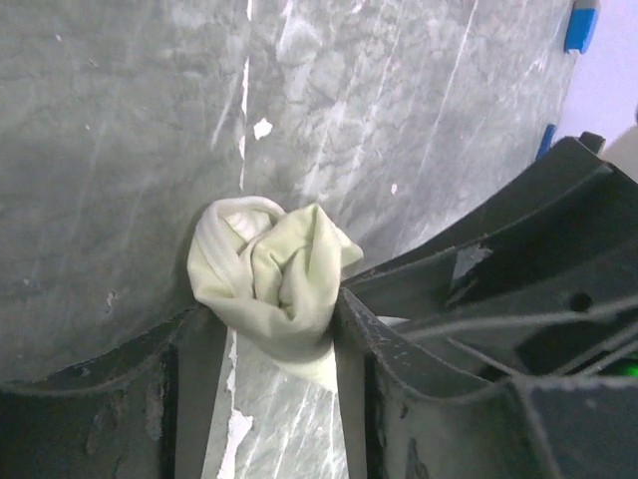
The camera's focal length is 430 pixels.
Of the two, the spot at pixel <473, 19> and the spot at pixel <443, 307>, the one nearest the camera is the spot at pixel <443, 307>.
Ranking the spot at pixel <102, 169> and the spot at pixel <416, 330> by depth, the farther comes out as the spot at pixel <416, 330>.
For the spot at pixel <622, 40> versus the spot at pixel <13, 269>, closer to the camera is the spot at pixel <13, 269>.
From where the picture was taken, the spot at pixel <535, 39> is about 40 cm away.
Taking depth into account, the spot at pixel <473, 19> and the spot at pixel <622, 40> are 46 cm apart.
